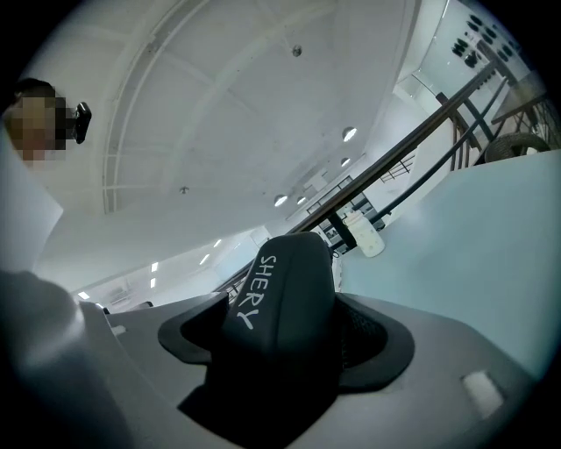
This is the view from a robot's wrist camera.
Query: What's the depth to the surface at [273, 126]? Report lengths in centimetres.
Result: 316.2
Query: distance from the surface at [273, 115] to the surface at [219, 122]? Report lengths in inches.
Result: 57.9
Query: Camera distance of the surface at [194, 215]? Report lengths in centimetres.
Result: 362.6
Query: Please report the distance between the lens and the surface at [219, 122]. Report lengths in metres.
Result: 2.208
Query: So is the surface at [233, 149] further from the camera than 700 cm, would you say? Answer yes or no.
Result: No.
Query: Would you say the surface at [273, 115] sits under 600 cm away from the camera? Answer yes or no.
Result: Yes.
